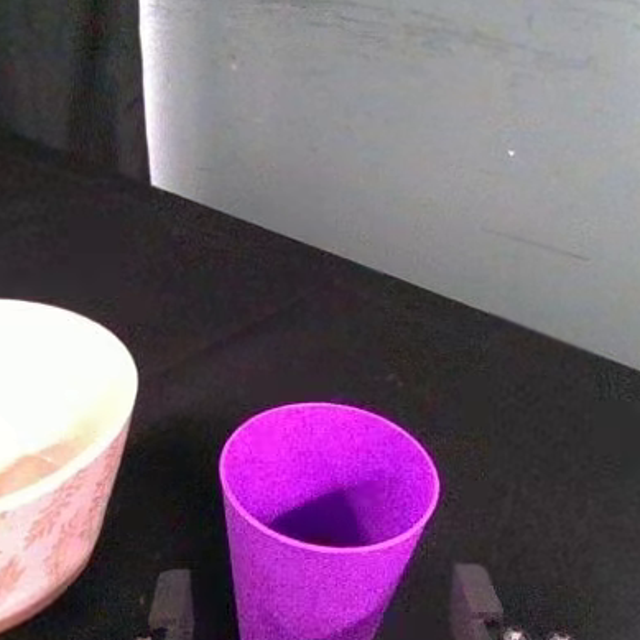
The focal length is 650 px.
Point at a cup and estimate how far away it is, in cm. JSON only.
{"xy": [331, 489], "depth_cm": 22.9}
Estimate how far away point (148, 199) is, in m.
0.607
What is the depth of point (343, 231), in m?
0.886
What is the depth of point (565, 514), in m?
0.308
